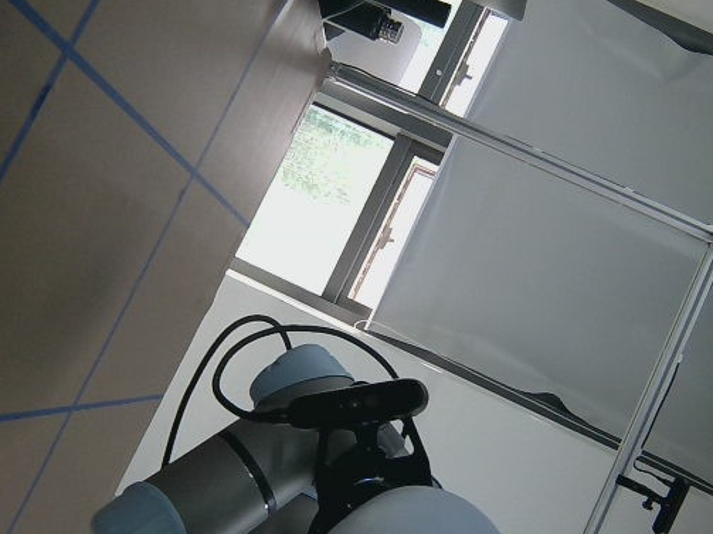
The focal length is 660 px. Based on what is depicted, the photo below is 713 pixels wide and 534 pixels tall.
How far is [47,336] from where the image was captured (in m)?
0.825

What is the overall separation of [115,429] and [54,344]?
1.275 feet

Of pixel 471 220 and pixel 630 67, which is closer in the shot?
pixel 471 220

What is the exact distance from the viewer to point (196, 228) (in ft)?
3.711

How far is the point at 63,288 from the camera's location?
812 mm

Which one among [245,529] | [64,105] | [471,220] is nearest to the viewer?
[245,529]

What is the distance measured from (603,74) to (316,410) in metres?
2.541

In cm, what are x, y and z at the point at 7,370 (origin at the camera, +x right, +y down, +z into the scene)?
(-40.7, 12.1, 77.4)

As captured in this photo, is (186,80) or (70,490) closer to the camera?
(186,80)

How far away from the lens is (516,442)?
2283mm

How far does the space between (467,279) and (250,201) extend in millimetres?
1254

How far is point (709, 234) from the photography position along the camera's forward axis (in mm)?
1323

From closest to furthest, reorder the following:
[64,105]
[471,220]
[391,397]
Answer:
[391,397], [64,105], [471,220]

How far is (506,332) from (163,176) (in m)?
1.700

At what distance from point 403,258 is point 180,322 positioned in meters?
1.286

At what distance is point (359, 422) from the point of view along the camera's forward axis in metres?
0.426

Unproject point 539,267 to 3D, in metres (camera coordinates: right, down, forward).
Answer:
(0.670, 0.000, 2.398)

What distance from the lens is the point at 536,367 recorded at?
235.8 centimetres

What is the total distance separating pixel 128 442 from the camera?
4.218 ft

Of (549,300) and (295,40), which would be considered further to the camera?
(549,300)

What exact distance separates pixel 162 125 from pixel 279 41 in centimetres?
33.6

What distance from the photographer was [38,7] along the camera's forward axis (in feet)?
1.881

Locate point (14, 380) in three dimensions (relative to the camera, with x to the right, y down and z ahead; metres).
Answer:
(-0.411, 0.137, 0.797)
